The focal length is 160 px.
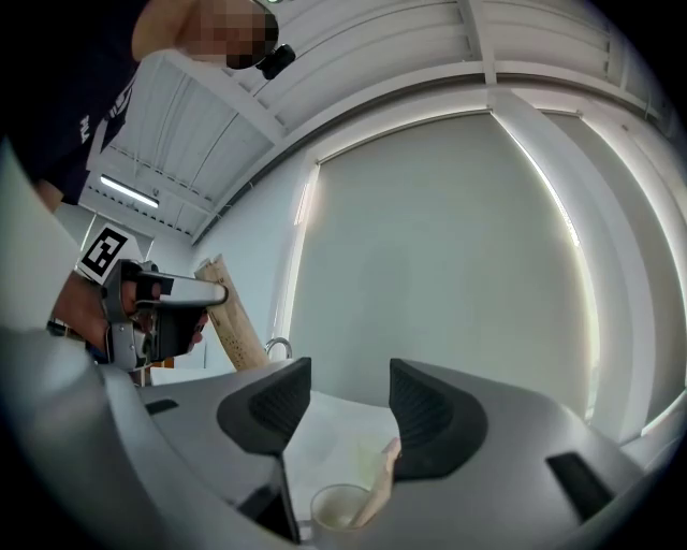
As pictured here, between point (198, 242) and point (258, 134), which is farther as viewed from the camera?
point (198, 242)

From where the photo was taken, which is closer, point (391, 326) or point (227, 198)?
point (391, 326)

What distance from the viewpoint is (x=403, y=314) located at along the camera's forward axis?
0.68 m

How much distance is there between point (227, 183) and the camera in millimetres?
1890

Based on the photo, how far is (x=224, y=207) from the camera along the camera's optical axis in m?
2.17

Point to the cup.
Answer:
[338, 505]

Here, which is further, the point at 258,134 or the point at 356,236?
the point at 258,134

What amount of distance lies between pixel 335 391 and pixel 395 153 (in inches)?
60.30

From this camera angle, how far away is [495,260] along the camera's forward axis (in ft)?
1.76

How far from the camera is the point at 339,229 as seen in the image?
1007 millimetres

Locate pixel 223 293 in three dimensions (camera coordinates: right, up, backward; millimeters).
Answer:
(-146, -23, -167)

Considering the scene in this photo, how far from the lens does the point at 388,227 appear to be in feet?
2.75

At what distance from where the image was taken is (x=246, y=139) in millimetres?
1337

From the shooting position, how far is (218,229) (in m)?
2.23

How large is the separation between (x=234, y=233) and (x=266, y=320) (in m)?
1.35

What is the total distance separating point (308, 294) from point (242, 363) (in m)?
0.84

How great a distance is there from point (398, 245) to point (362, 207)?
366mm

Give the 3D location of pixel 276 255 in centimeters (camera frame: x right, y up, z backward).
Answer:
(-46.9, 13.4, -104.7)
